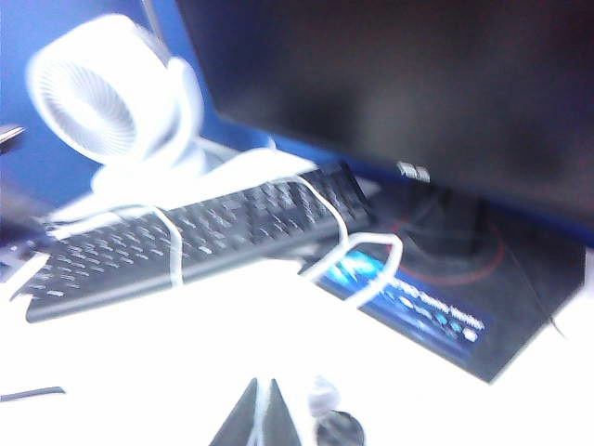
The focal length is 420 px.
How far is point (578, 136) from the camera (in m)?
0.259
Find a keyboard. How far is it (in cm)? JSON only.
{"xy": [109, 264], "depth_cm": 53.6}
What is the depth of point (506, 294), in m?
0.412
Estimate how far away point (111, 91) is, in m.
0.647
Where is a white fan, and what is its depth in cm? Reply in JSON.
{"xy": [109, 90], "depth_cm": 64.6}
